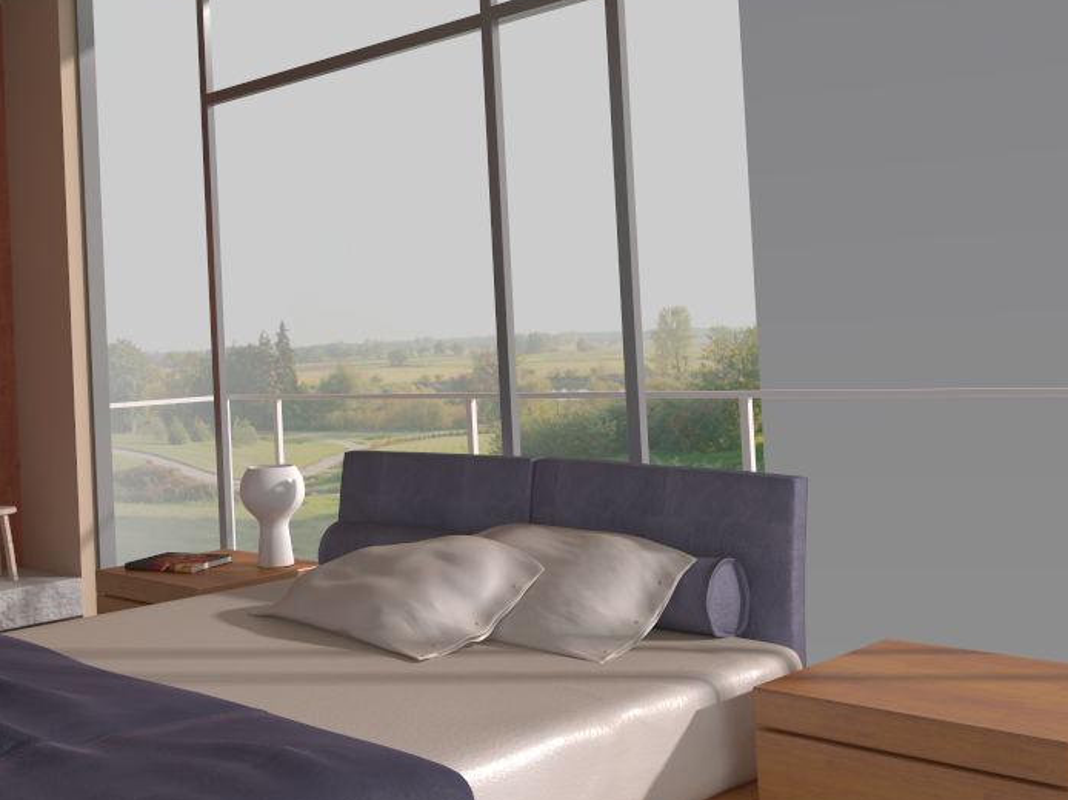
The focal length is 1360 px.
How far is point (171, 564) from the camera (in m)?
4.768
